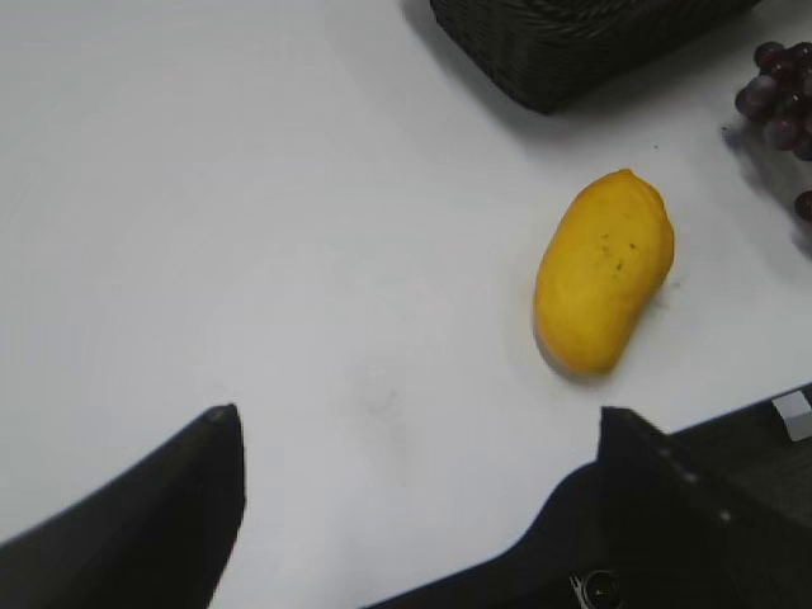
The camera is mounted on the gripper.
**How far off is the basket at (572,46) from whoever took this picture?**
around 35.7 centimeters

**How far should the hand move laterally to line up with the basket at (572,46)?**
right: 9.0 centimeters

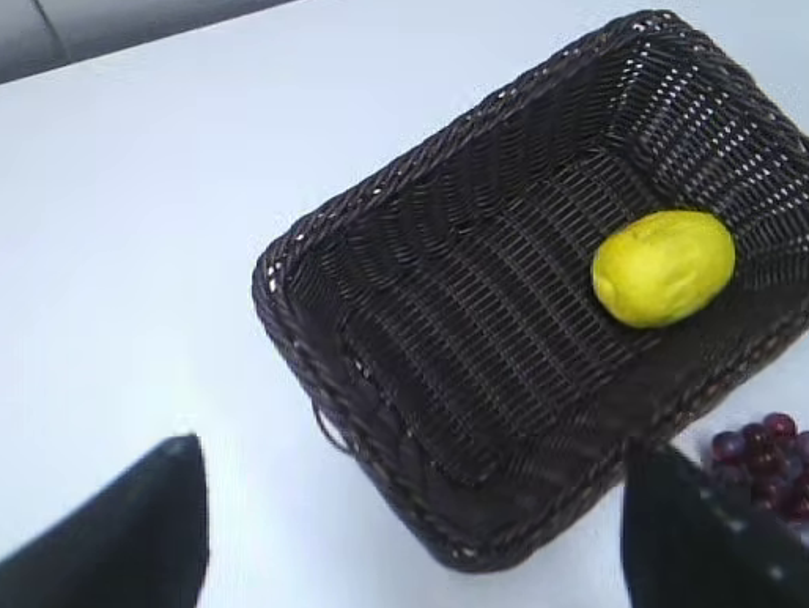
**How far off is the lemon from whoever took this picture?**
around 46.3 centimeters

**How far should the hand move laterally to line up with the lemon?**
right: 15.4 centimeters

